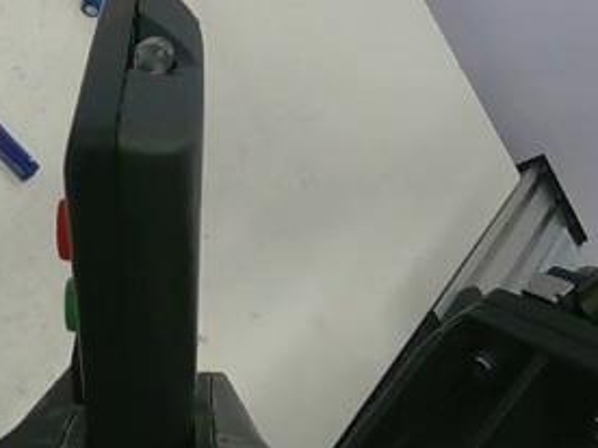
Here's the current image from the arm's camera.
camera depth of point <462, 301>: 25.4 inches
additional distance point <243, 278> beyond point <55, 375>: 4.4 inches
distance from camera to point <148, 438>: 4.0 inches
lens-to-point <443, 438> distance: 7.0 inches
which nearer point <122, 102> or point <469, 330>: Point <122, 102>
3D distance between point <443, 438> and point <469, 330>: 0.9 inches
